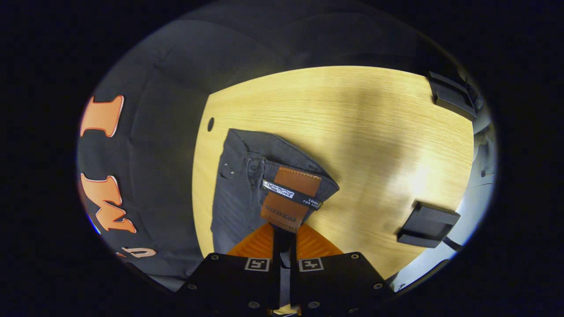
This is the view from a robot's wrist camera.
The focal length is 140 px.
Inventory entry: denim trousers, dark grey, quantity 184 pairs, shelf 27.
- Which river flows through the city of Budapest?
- The Danube flows through Budapest.
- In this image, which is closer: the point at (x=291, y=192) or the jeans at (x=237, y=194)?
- The point at (x=291, y=192) is closer.
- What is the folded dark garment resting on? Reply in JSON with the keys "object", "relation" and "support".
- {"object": "folded dark garment", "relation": "on", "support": "wooden table"}
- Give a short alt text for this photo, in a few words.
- Gripper reaching for folded dark jeans
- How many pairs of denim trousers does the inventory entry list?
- The entry lists 184 pairs of denim trousers.
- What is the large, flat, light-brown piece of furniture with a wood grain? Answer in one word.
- Table
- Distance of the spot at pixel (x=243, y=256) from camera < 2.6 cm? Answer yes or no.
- no
